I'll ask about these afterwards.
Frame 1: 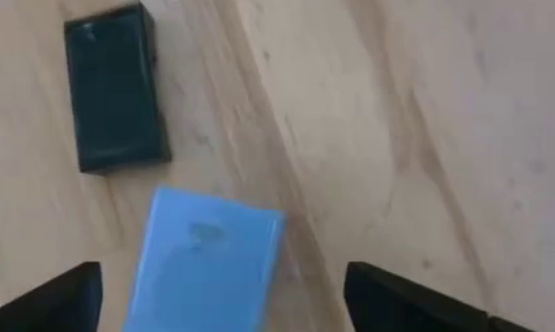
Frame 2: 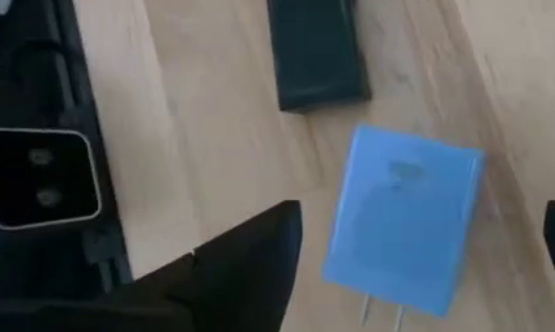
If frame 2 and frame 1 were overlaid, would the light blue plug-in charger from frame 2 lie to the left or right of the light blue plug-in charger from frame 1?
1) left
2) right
2)
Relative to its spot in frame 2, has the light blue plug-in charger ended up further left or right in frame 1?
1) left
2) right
1)
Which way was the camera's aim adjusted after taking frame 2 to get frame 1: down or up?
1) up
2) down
1)
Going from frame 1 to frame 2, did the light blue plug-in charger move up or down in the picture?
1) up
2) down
1)
